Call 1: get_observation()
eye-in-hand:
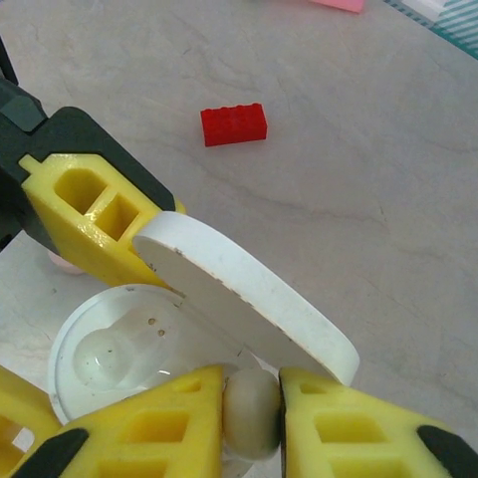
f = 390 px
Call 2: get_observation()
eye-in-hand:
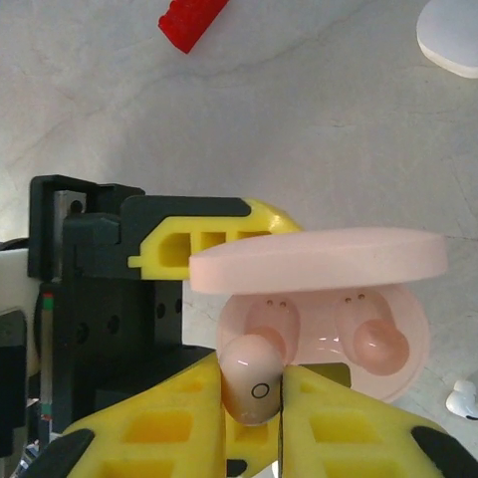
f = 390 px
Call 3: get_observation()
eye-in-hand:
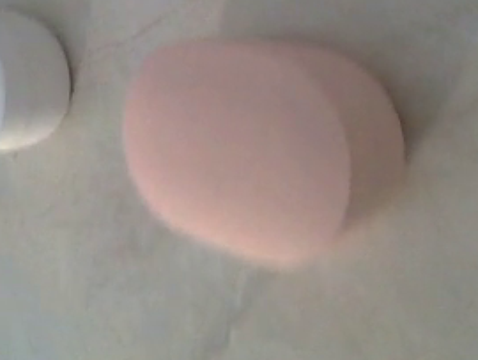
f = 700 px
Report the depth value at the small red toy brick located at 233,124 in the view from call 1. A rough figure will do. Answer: About 15 inches.
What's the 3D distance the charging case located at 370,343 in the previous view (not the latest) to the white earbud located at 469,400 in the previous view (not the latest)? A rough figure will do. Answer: Just about 7 inches.
